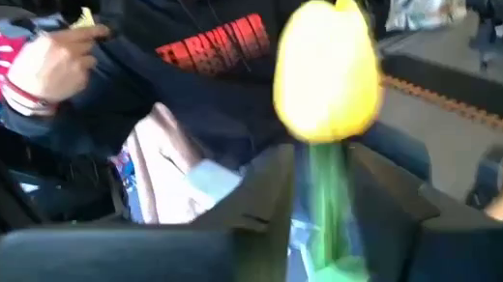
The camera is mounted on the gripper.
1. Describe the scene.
A blurry yellow, tulip-like object with a green stem stands upright between the dark jaws of a gripper. Behind it is a person in dark clothing with red lettering, with one hand raised at the left. A grey floor and some indistinct items fill the rest of the background.
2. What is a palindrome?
A palindrome is a word or phrase that reads the same forwards and backwards.
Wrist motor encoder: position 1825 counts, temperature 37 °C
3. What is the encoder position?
1825 counts
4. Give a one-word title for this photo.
Tulip
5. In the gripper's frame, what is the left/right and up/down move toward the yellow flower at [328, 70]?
0 inches to the right, 1 inch up
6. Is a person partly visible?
Yes, part of a person can be seen.
